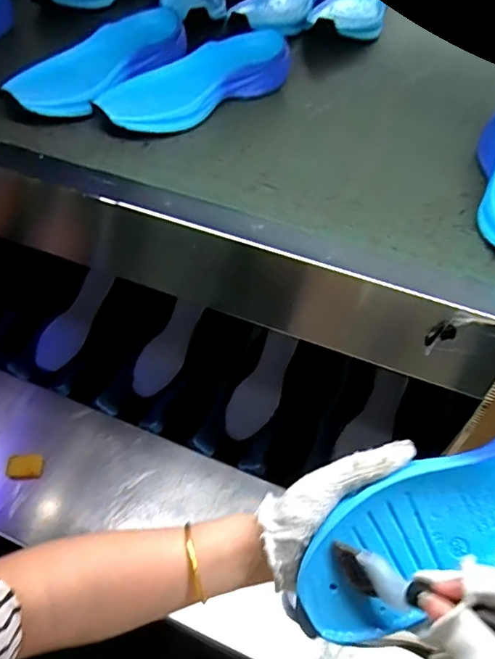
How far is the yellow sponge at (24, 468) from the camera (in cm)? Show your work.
Opposite edges: (5, 467), (44, 467)
Physical size ≈ 5.9 cm
Apparent size = 44 − 5 = 39 px
Focal length ≈ 500 px
Distance = focal length × physical size ÷ apparent size = 500 × 5.9 ÷ 39 = 75.6 cm
